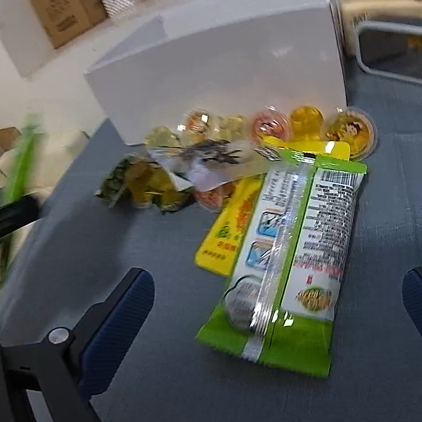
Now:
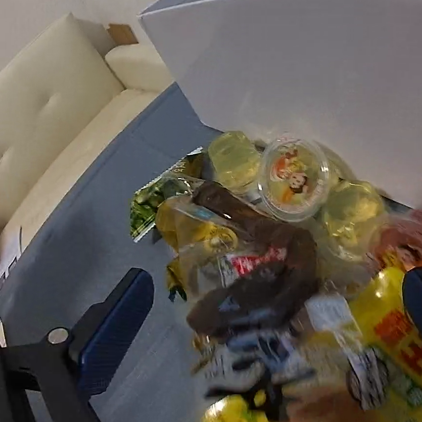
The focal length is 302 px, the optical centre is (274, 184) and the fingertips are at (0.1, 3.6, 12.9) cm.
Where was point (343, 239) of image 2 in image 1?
[235, 137]
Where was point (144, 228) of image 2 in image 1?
[115, 195]
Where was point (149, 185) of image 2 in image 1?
[112, 170]
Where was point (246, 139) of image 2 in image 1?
[164, 128]
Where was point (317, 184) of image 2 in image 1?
[212, 124]
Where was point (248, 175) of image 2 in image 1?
[172, 143]
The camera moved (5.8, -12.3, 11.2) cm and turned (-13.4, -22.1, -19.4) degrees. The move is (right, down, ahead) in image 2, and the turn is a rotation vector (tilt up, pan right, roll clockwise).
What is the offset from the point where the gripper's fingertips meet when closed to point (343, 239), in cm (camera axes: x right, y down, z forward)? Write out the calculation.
Match in image 1: (235, 137)
Lens distortion: small
Corrected for the turn = (235, 137) rotated by (13.4, 22.1, 19.4) degrees = (386, 67)
Disparity in y = 67 - 239 = -172 px
Pixels from centre = 67 - 184 = -117 px
Depth = (focal length * move down - pixels from centre * move ahead) / disparity = (302 * (-12.3) - (-117) * 11.2) / (-172) = (-3714.6 - (-1310.4)) / (-172) = -2404.2 / (-172) = 14.0 cm
Right of the camera = (x - centre x) * depth / focal length = (343 - 274) * 14.0 / 302 = 3.2 cm
Down from the camera = (y - centre y) * depth / focal length = (239 - 184) * 14.0 / 302 = 2.5 cm
From the fingertips = (right, down, depth) - fingertips = (3.2, 2.5, 14.0) - (0.1, 3.6, 12.9) = (3.1, -1.1, 1.1) cm
Between the fingers? maybe
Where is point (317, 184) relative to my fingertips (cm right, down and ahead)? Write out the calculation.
Match in image 1: (212, 124)
Lens distortion: small
Corrected for the turn = (212, 124) rotated by (13.4, 22.1, 19.4) degrees = (367, 46)
Disparity in y = 46 - 184 = -138 px
Pixels from centre = 46 - 184 = -138 px
Depth = (focal length * move down - pixels from centre * move ahead) / disparity = (302 * (-12.3) - (-138) * 11.2) / (-138) = (-3714.6 - (-1545.6)) / (-138) = -2169 / (-138) = 15.7 cm
Right of the camera = (x - centre x) * depth / focal length = (317 - 274) * 15.7 / 302 = 2.2 cm
Down from the camera = (y - centre y) * depth / focal length = (184 - 184) * 15.7 / 302 = 0.0 cm
From the fingertips = (right, down, depth) - fingertips = (2.2, 0.0, 15.7) - (0.1, 3.6, 12.9) = (2.1, -3.6, 2.8) cm
Between the fingers? no
